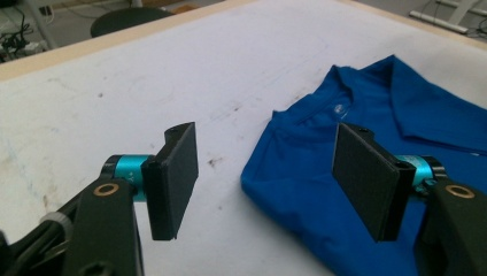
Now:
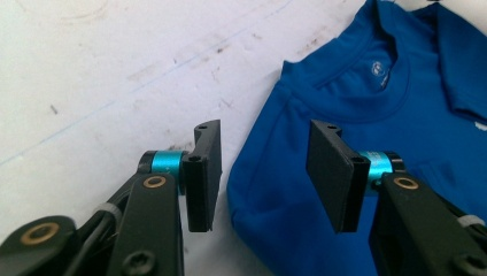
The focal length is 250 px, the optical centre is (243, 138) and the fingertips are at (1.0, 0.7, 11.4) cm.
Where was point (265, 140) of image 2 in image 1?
[261, 153]
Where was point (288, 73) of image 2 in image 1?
[275, 116]
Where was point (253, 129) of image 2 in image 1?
[254, 148]
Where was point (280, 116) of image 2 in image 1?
[271, 140]
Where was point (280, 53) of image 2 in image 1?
[274, 107]
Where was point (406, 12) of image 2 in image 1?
[358, 70]
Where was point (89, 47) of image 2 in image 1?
[165, 115]
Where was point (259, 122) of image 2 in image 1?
[258, 145]
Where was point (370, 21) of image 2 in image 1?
[335, 80]
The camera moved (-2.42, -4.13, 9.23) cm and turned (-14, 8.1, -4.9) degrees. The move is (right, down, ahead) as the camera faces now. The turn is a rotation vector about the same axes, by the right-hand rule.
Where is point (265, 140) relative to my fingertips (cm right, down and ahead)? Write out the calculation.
Match in image 1: (261, 153)
Lens distortion: small
With the camera's turn undone = (261, 153) rotated by (14, -8.1, 4.9) degrees = (227, 91)
Disparity in y = 91 - 140 = -49 px
Pixels from centre = 91 - 138 = -47 px
Depth = (focal length · move down - pixels from centre · move ahead) / disparity = (250 · (-4.13) - (-47) · 9.23) / (-49) = (-1032.5 - (-433.81)) / (-49) = -598.69 / (-49) = 12.2 cm
Right of the camera = (x - centre x) · depth / focal length = (265 - 243) · 12.2 / 250 = 1.1 cm
Down from the camera = (y - centre y) · depth / focal length = (140 - 138) · 12.2 / 250 = 0.1 cm
From the fingertips = (right, down, depth) - fingertips = (1.1, 0.1, 12.2) - (1.0, 0.7, 11.4) = (0.1, -0.6, 0.8) cm
Would closing now pinch that exact spot? maybe
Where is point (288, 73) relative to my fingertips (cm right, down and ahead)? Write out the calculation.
Match in image 1: (275, 116)
Lens distortion: small
With the camera's turn undone = (275, 116) rotated by (14, -8.1, 4.9) degrees = (245, 54)
Disparity in x = 245 - 288 = -43 px
Pixels from centre = 245 - 243 = 2 px
Depth = (focal length · move right - pixels from centre · move ahead) / disparity = (250 · (-2.42) - 2 · 9.23) / (-43) = (-605 - 18.46) / (-43) = -623.46 / (-43) = 14.5 cm
Right of the camera = (x - centre x) · depth / focal length = (288 - 243) · 14.5 / 250 = 2.6 cm
Down from the camera = (y - centre y) · depth / focal length = (73 - 138) · 14.5 / 250 = -3.8 cm
From the fingertips = (right, down, depth) - fingertips = (2.6, -3.8, 14.5) - (1.0, 0.7, 11.4) = (1.6, -4.5, 3.1) cm
Would closing now pinch that exact spot? no
